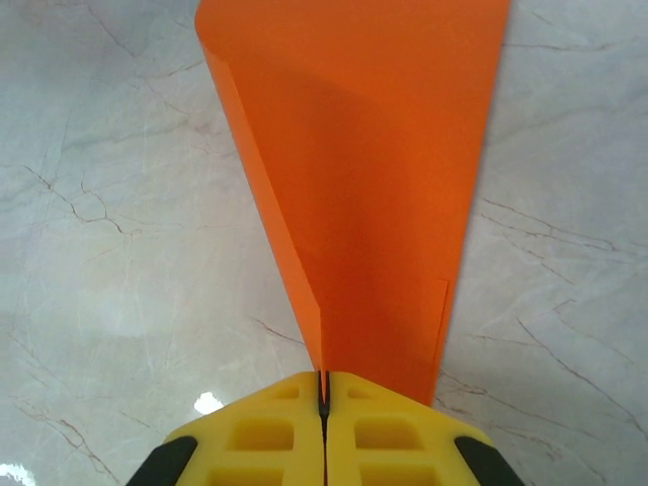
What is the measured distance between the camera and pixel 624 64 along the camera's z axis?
10.1 centimetres

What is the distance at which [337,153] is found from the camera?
0.120 meters

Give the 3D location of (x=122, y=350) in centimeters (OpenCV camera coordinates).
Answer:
(-6.5, 3.5, 13.0)

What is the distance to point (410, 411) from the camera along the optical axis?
70 mm

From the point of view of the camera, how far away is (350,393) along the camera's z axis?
79mm

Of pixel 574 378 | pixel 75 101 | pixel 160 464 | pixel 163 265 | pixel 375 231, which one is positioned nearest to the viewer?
pixel 160 464

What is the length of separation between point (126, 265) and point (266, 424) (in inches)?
3.76

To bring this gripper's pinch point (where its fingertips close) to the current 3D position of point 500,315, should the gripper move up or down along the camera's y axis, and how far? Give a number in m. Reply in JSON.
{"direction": "up", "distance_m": 0.018}

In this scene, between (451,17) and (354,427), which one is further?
(451,17)

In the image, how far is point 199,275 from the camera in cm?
12.8

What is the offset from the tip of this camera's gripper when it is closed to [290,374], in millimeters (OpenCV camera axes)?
(-9, 0, 15)

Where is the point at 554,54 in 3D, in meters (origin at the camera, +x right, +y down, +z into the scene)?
(0.065, -0.052, 0.109)

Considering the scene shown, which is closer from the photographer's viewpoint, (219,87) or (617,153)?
(617,153)

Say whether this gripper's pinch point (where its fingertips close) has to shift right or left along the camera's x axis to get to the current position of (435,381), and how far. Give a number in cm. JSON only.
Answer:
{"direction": "right", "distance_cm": 2.7}

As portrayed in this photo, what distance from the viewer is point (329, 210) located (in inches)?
4.57

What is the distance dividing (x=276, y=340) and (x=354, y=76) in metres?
0.084

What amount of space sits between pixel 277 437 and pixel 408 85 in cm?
10.0

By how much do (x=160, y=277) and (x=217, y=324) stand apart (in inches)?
1.13

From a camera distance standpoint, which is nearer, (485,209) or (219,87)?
(485,209)

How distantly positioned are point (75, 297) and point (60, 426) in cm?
4.3

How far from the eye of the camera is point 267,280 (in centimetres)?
11.9

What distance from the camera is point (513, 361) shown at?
9.1 cm

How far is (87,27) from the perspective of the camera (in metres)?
0.194

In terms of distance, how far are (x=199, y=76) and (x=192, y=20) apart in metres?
0.031

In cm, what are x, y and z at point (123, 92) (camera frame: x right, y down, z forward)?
(-8.4, -6.5, 17.0)

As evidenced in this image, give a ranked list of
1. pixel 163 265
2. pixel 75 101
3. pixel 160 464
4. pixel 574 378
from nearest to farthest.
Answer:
pixel 160 464 → pixel 574 378 → pixel 163 265 → pixel 75 101

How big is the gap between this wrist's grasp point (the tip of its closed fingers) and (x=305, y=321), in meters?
0.023
